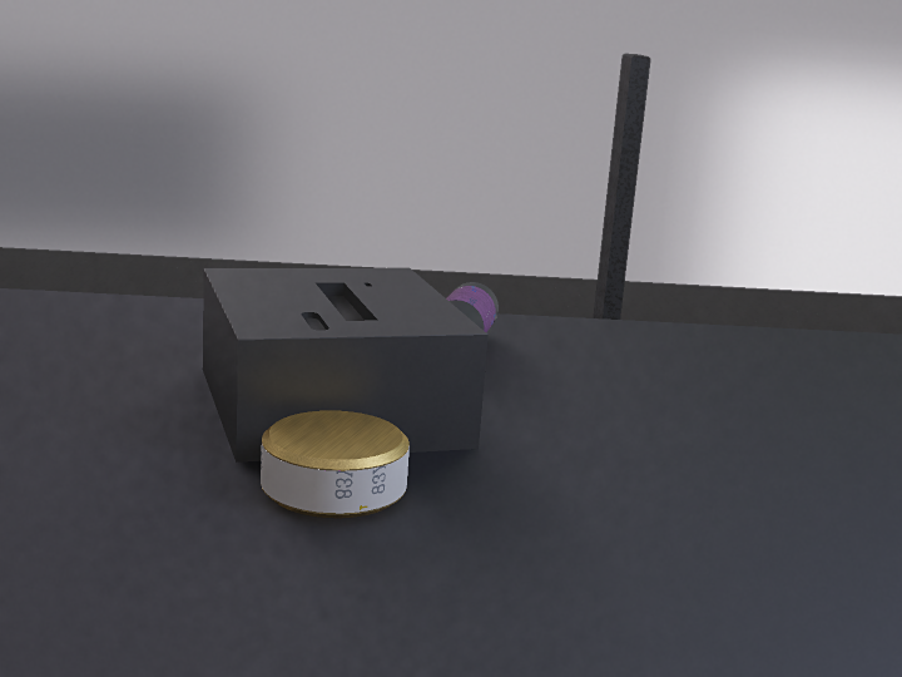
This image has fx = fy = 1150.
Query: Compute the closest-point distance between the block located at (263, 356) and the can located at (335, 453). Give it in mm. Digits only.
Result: 6
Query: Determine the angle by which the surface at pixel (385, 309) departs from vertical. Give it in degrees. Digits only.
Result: 90
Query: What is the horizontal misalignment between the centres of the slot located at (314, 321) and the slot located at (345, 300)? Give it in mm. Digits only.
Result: 57
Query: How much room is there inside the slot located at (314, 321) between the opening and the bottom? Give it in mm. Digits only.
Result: 4
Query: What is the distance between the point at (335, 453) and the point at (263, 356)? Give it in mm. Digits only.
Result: 88
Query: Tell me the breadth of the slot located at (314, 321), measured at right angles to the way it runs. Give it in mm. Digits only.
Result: 12
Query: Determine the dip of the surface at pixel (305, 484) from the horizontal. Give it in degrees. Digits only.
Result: 90
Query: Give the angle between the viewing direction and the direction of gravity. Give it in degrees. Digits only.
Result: 74
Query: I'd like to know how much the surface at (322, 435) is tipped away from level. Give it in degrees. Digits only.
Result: 0
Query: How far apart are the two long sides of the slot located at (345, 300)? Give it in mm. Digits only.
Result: 21
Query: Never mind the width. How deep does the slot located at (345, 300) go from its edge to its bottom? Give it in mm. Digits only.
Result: 10
